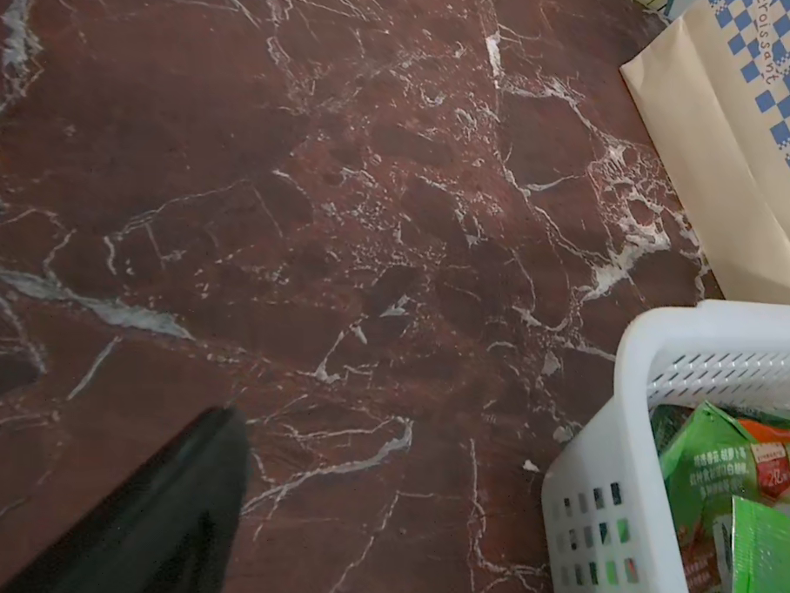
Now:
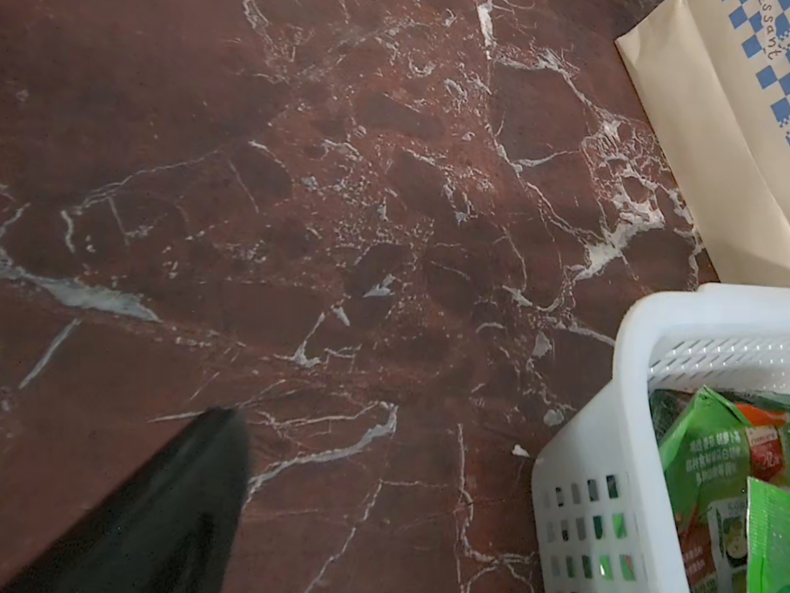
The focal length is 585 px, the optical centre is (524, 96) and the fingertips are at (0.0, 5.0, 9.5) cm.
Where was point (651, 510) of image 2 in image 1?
[651, 514]
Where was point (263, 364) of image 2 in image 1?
[287, 380]
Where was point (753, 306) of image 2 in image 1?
[752, 322]
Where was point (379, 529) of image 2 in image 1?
[397, 539]
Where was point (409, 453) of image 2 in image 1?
[424, 466]
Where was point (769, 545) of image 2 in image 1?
[756, 562]
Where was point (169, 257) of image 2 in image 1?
[200, 279]
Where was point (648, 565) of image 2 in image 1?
[649, 566]
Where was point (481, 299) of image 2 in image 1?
[492, 319]
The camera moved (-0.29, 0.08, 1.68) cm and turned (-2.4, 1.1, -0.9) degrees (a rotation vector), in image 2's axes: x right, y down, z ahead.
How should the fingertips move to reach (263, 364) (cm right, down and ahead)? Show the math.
In image 1: (287, 380)
Lens distortion: small, but non-square pixels can throw off triangulation
Estimated depth ≈ 22.1 cm
Right of the camera ≈ -9.9 cm
Down from the camera ≈ 9.5 cm
From the fingertips = (right, down, depth) - fingertips = (-9.9, 9.5, 22.1) - (0.0, 5.0, 9.5) = (-9.9, 4.5, 12.6) cm
Between the fingers? no
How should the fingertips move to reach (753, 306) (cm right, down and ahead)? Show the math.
In image 1: (752, 322)
Lens distortion: small
Corrected for the turn = (752, 322) rotated by (2.4, -1.1, 0.9) degrees = (733, 296)
Shift in x = 733 - 753 = -20 px
Pixels from centre = 733 - 524 = 209 px
Depth = (focal length * move right - pixels from centre * move ahead) / shift = (585 * (-0.29) - 209 * 1.68) / (-20) = (-169.65 - 351.12) / (-20) = -520.77 / (-20) = 26.0 cm
Right of the camera ≈ 10.2 cm
Down from the camera ≈ 8.8 cm
From the fingertips = (right, down, depth) - fingertips = (10.2, 8.8, 26.0) - (0.0, 5.0, 9.5) = (10.2, 3.8, 16.5) cm
Between the fingers? no
